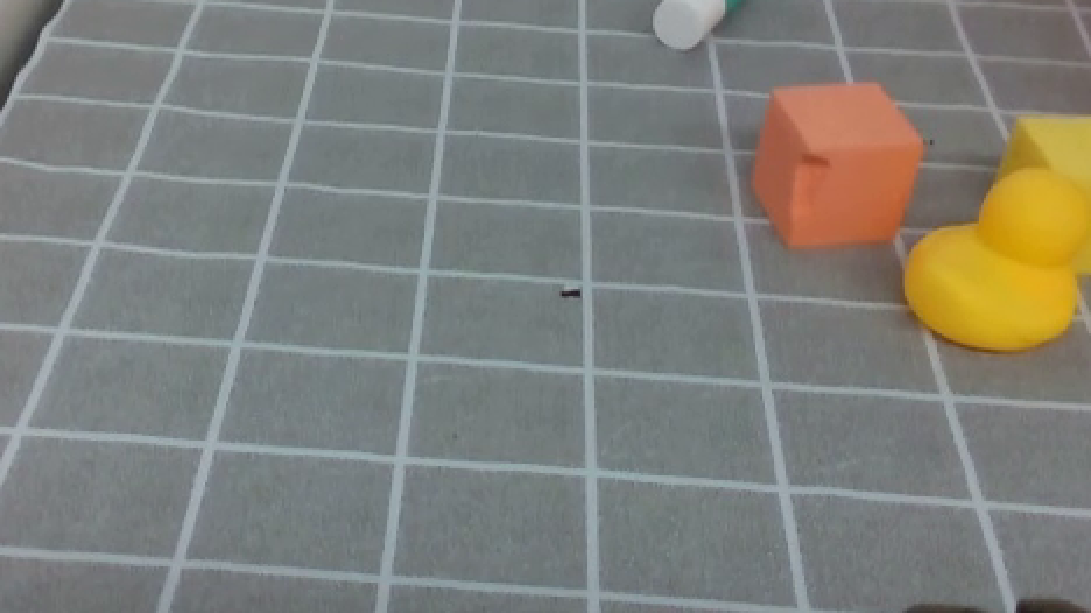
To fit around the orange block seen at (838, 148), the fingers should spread 5 centimetres.
